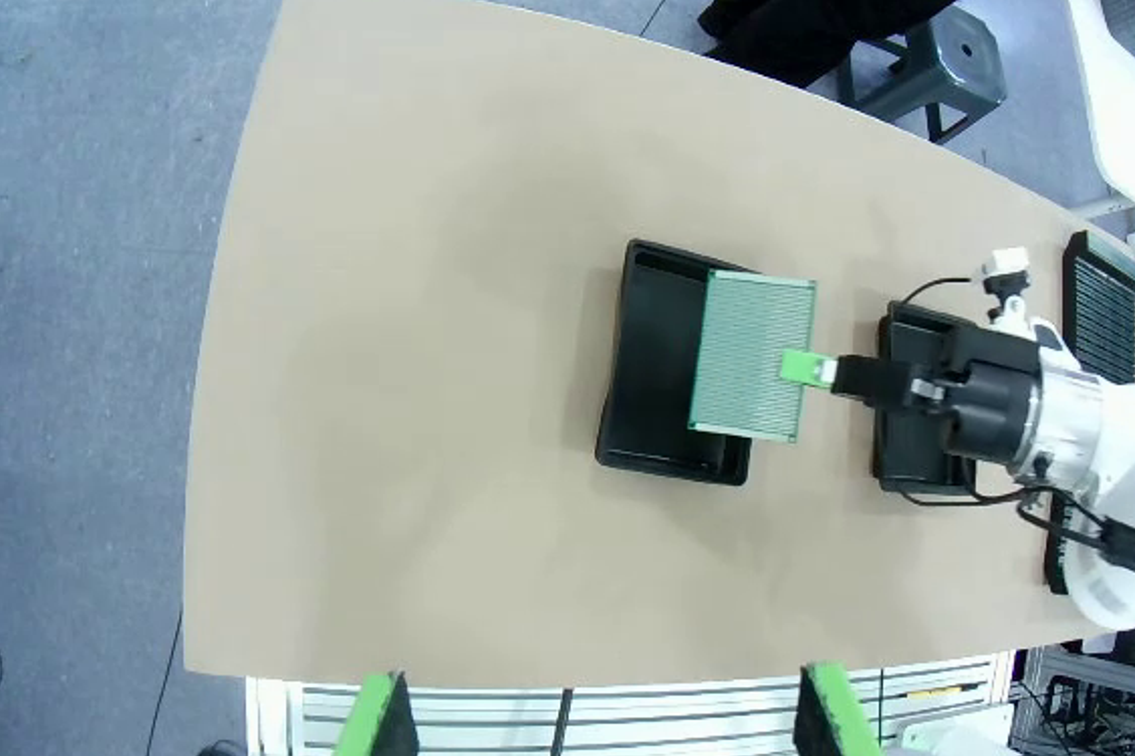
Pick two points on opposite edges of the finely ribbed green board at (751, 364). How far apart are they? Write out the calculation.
Real size ≈ 11.9 cm
Edges: (742, 437), (764, 277)
Size in the image = √((764 - 742)² + (437 - 277)²) = 162 px
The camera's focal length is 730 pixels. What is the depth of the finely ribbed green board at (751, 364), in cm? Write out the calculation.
Distance = focal length × real size / size in the image = 730 × 11.9 / 162 = 53.6 cm
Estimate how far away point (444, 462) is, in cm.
56.1
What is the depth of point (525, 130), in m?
0.57
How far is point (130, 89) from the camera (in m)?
1.15
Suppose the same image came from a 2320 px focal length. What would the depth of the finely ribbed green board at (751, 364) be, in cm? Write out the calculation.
Distance = focal length × real size / size in the image = 2320 × 11.9 / 162 = 170.4 cm
